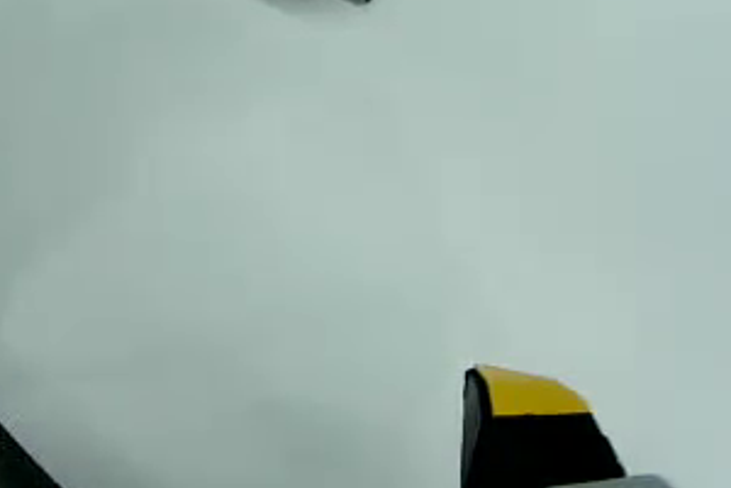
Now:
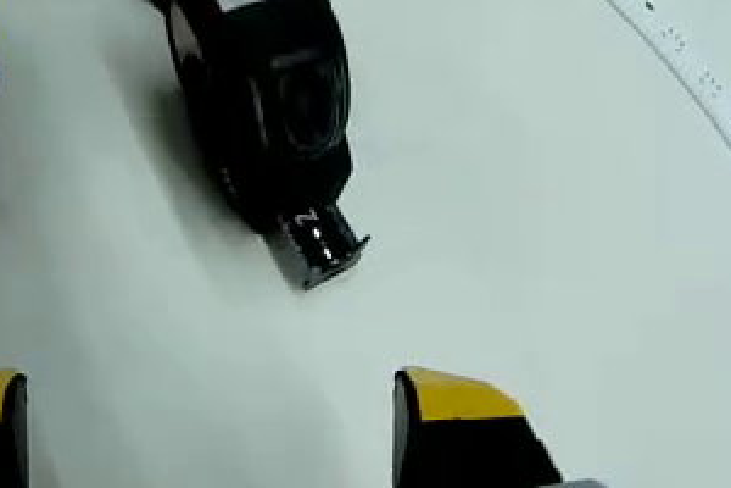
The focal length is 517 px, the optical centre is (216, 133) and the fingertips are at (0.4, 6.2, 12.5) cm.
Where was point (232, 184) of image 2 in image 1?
out of view
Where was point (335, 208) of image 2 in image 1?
out of view
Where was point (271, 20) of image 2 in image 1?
out of view
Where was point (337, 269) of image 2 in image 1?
out of view
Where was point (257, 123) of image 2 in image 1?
out of view
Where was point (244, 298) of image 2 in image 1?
[331, 23]
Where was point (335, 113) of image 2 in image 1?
out of view
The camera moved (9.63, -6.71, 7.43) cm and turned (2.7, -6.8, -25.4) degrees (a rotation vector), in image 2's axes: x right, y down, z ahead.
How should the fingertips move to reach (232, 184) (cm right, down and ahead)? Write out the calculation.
Match in image 1: out of view, so can't triangulate
Depth by eye ≈ 19.1 cm
Right of the camera = (x − centre x) × depth ÷ focal length = (232 − 216) × 19.1 ÷ 517 = 0.6 cm
Down from the camera = (y − centre y) × depth ÷ focal length = (184 − 133) × 19.1 ÷ 517 = 1.9 cm
Offset = (right, down, depth) − fingertips = (0.6, 1.9, 19.1) − (0.4, 6.2, 12.5) = (0.2, -4.3, 6.6) cm
If I closed now, would that point be between the fingertips? no
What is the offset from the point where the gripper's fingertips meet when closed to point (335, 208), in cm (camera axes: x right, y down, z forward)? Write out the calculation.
Match in image 1: out of view, so can't triangulate
Depth by eye ≈ 18.3 cm
Right of the camera = (x − centre x) × depth ÷ focal length = (335 − 216) × 18.3 ÷ 517 = 4.2 cm
Down from the camera = (y − centre y) × depth ÷ focal length = (208 − 133) × 18.3 ÷ 517 = 2.7 cm
Offset = (right, down, depth) − fingertips = (4.2, 2.7, 18.3) − (0.4, 6.2, 12.5) = (3.8, -3.5, 5.8) cm
If I closed now, would that point be between the fingertips? no
